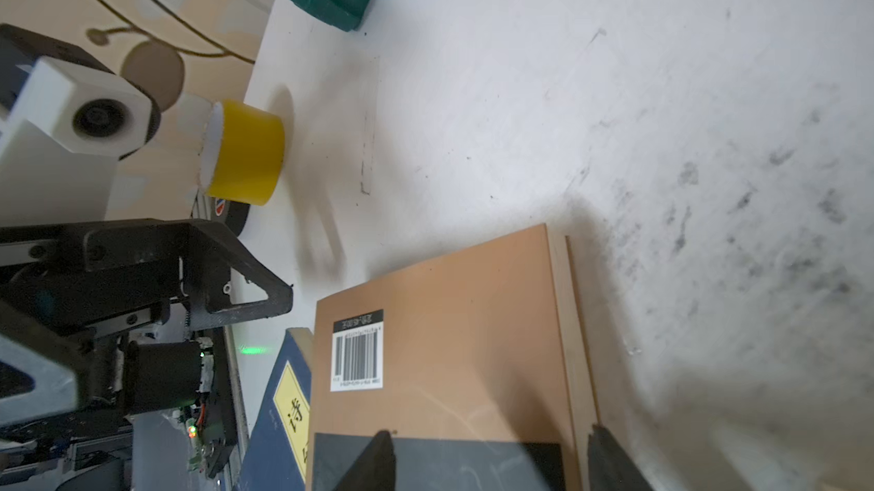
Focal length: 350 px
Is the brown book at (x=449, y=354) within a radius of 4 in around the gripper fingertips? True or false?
True

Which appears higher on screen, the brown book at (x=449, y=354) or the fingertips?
The brown book at (x=449, y=354)

